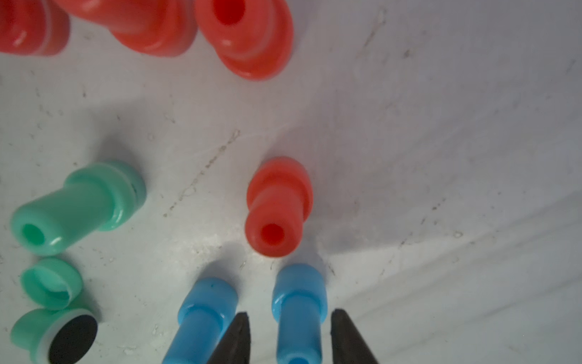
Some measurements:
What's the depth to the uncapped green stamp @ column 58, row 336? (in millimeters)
116 mm
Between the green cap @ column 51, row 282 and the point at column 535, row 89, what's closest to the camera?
the point at column 535, row 89
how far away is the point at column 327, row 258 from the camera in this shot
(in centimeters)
11.8 cm
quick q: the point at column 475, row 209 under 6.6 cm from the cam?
nope
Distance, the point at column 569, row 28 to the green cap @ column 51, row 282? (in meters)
0.252 m
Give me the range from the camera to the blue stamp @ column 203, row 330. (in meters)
0.104 m
